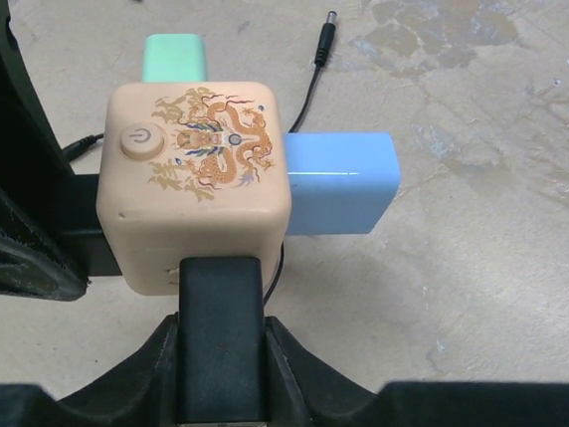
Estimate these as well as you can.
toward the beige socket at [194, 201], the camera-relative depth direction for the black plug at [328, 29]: closer
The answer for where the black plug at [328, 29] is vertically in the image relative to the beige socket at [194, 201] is up.
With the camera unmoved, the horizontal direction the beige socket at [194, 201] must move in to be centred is right.
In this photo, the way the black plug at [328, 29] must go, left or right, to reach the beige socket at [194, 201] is left.
